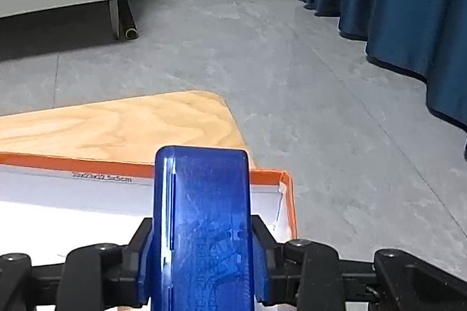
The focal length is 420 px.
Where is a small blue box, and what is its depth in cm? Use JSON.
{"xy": [200, 248], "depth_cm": 11.6}
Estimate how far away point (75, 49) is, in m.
1.295
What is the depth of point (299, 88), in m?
1.129
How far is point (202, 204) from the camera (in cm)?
12.1
